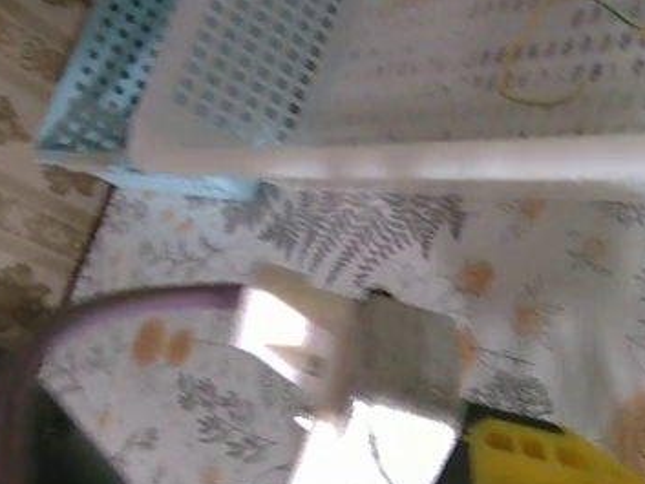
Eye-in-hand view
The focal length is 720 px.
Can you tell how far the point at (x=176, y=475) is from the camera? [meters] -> 0.435 meters
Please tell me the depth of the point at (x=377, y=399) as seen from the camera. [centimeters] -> 14.9 centimeters
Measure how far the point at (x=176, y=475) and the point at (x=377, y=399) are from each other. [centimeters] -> 32.4 centimeters
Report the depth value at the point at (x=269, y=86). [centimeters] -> 46.0 centimeters
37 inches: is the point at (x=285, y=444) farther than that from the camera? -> no
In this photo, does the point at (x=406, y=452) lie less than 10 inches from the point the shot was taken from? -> yes
